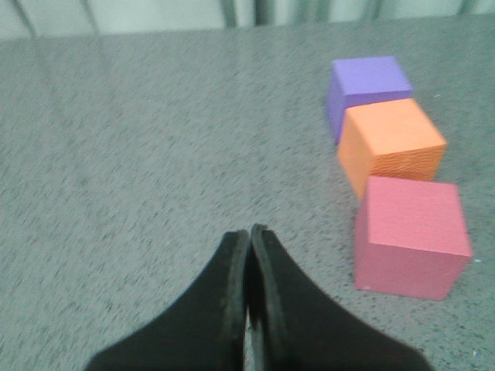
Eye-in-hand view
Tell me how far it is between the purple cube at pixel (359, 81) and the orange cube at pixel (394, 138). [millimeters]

approx. 85 mm

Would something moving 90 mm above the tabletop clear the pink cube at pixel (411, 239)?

yes

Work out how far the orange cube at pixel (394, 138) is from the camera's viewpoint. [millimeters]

approx. 304 mm

